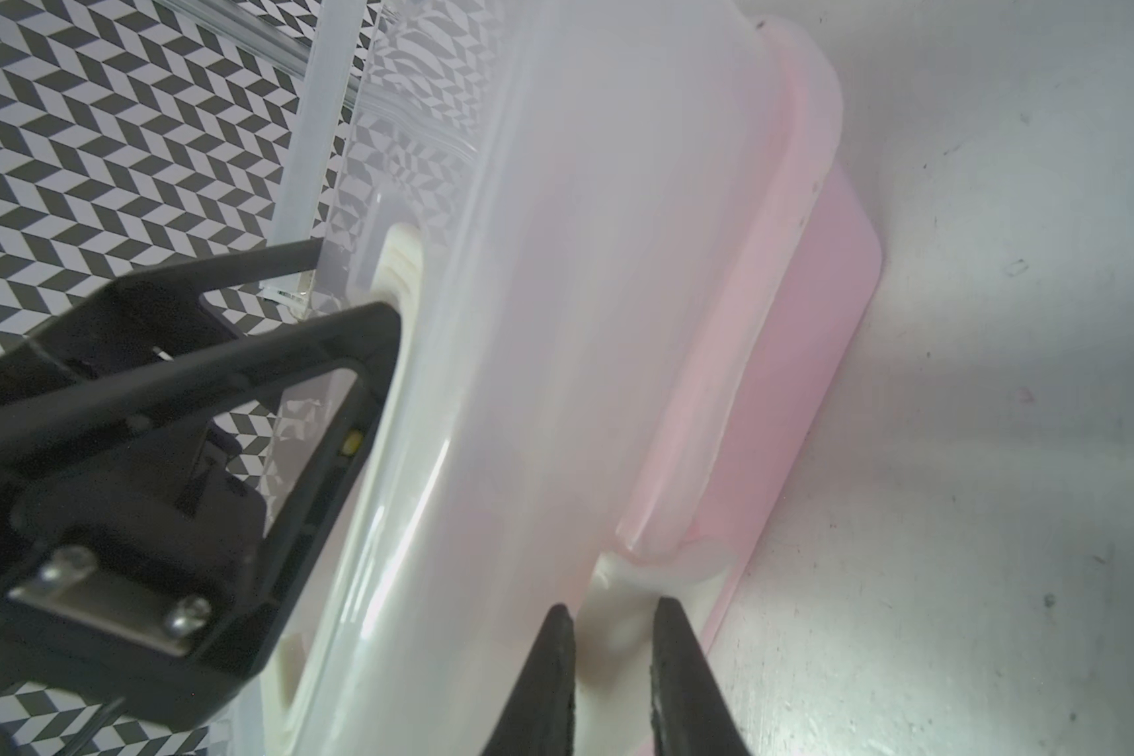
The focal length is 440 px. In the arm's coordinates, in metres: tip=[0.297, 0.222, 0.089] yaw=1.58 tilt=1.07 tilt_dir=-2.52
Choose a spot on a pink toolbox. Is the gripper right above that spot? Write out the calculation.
Pink toolbox: at (807, 387)
Going straight down, the gripper lands at: (760, 593)
Error right in the picture ≈ 0.028 m
Error up in the picture ≈ 0.059 m
Picture right, in the arm's axes = (cos(yaw), sin(yaw)) = (cos(1.58), sin(1.58)) = (-0.009, 1.000)
Picture up, in the arm's axes = (-sin(yaw), cos(yaw)) = (-1.000, -0.009)
Move = error right * picture right + error up * picture up = 0.028 * (-0.009, 1.000) + 0.059 * (-1.000, -0.009) = (-0.059, 0.027) m
Target = tip + move = (0.297, 0.222) + (-0.059, 0.027) = (0.238, 0.249) m
Distance to move = sqrt((-0.059)^2 + 0.027^2) = 0.065 m
Lined up (within 0.02 m)? 0.065 >= 0.02, so no
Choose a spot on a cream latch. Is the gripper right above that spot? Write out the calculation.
Cream latch: at (635, 585)
Going straight down, the gripper lands at: (760, 593)
Error right in the picture ≈ 0.014 m (measured parallel to the ground, though from here the point appears left of the landing spot)
Error up in the picture ≈ 0.008 m
Picture right, in the arm's axes = (cos(yaw), sin(yaw)) = (cos(1.58), sin(1.58)) = (-0.009, 1.000)
Picture up, in the arm's axes = (-sin(yaw), cos(yaw)) = (-1.000, -0.009)
Move = error right * picture right + error up * picture up = 0.014 * (-0.009, 1.000) + 0.008 * (-1.000, -0.009) = (-0.008, 0.014) m
Target = tip + move = (0.297, 0.222) + (-0.008, 0.014) = (0.289, 0.236) m
Distance to move = sqrt((-0.008)^2 + 0.014^2) = 0.016 m
Lined up (within 0.02 m)? 0.016 < 0.02, so yes
